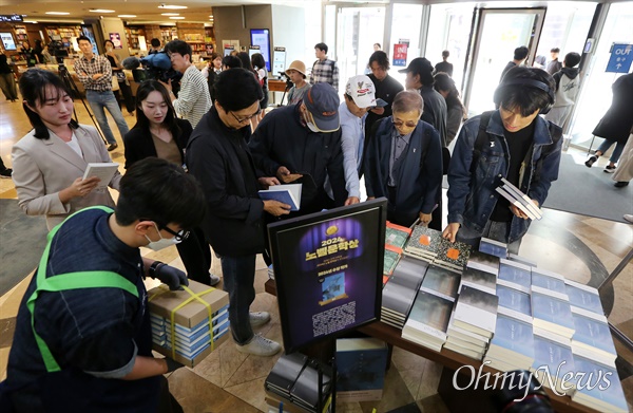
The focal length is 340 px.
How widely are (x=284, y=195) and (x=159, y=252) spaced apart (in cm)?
206

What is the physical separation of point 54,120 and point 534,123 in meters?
2.52

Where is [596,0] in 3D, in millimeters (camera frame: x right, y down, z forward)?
(4831, -3548, 5816)

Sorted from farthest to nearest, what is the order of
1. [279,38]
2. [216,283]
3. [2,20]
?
[2,20] → [279,38] → [216,283]

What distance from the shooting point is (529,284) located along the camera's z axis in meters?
1.51

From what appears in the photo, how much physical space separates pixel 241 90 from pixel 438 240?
1.22 meters

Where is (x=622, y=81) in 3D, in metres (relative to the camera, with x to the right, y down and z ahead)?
(4.25, -1.73, 4.68)

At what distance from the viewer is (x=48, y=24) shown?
17266 millimetres

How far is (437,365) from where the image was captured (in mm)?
2098

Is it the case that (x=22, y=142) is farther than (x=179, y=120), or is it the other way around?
(x=179, y=120)

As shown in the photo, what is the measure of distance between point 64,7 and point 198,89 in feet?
31.5

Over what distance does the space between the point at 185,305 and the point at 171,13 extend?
1342 centimetres

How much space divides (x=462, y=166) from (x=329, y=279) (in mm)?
1276

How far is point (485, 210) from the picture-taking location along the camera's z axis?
205cm

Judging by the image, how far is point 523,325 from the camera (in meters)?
1.29

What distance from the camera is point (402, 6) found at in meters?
7.98

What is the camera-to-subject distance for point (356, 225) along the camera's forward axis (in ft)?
3.71

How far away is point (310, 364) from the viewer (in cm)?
171

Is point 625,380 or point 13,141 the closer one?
point 625,380

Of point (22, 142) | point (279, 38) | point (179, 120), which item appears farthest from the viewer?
point (279, 38)

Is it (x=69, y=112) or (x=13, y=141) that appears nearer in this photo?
(x=69, y=112)

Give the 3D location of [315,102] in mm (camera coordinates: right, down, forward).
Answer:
(-3, -562, 1832)

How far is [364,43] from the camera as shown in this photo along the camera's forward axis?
930cm
